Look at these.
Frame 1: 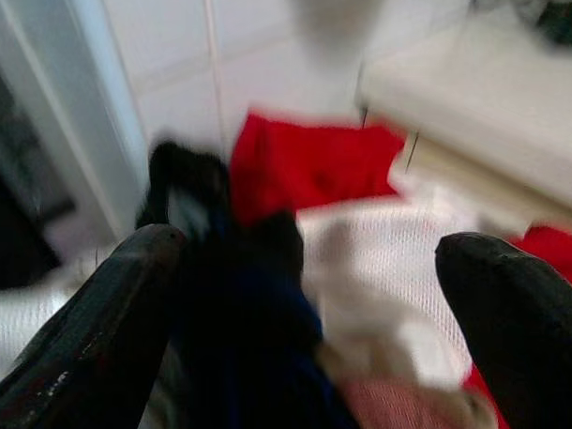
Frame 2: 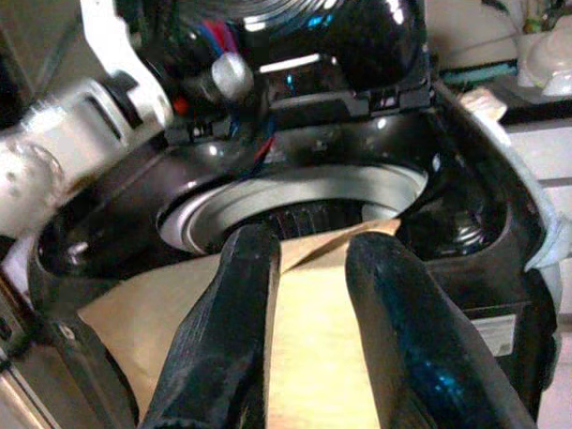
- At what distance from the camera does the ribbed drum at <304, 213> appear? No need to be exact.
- 89cm.
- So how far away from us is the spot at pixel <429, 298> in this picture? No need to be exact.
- 7cm.
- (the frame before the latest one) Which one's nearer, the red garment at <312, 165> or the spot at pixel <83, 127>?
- The red garment at <312, 165>.
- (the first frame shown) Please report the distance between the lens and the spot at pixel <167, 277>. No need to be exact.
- 8cm.
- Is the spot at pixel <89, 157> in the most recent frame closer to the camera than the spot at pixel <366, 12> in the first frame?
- Yep.
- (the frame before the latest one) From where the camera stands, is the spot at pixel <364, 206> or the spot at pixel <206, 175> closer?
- The spot at pixel <206, 175>.
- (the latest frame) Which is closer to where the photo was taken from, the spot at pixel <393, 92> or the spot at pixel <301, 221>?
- The spot at pixel <393, 92>.
